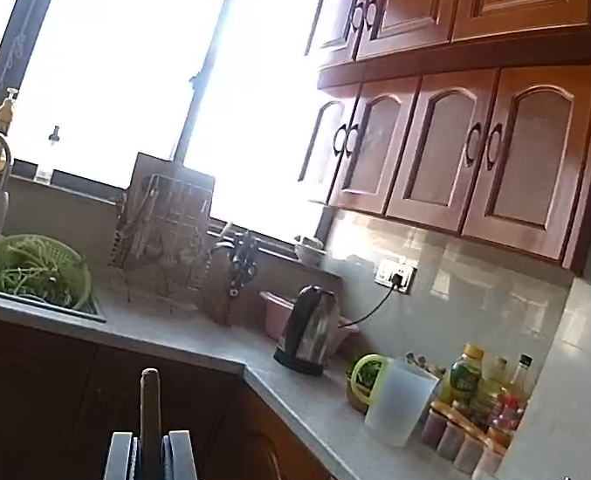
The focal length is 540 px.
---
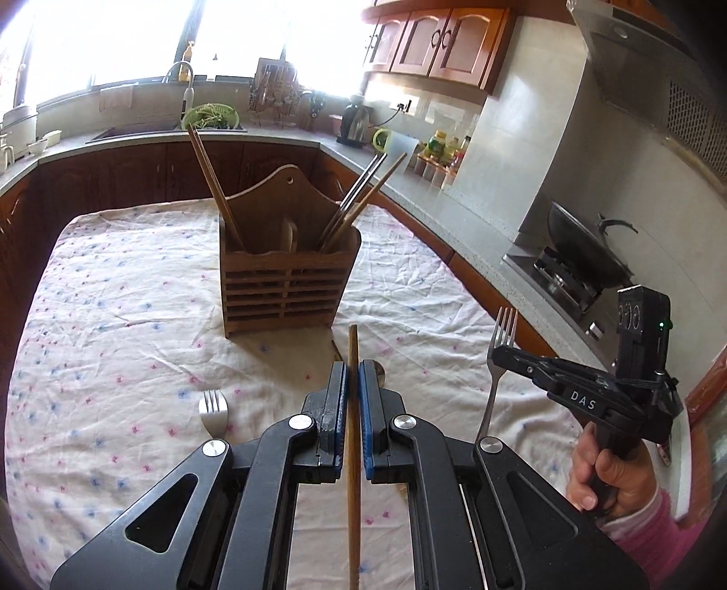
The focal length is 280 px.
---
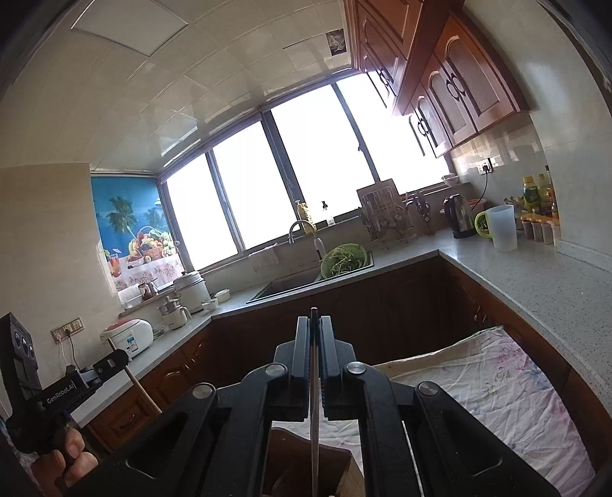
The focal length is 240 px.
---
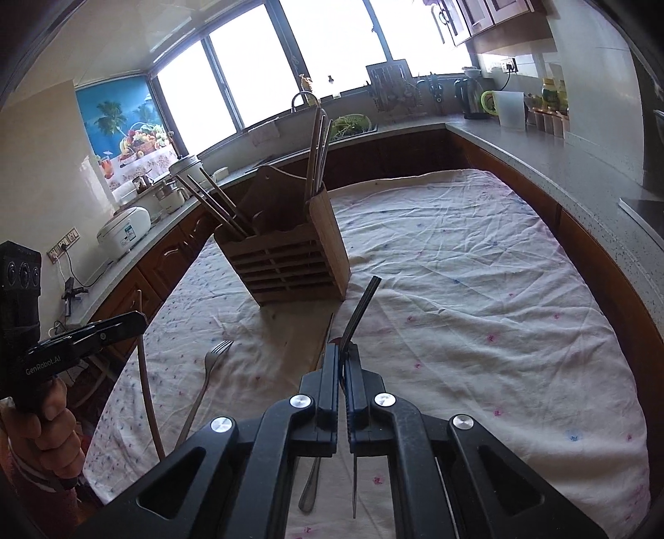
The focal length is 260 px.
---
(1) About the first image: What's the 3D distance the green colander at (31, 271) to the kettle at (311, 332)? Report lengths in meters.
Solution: 0.76 m.
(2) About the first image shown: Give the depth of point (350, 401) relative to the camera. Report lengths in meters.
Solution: 1.27 m.
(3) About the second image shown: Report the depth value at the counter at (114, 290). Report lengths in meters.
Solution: 0.29 m.
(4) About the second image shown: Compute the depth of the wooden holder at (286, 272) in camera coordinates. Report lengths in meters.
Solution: 0.28 m.
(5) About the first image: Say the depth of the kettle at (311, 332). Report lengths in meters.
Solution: 1.44 m.
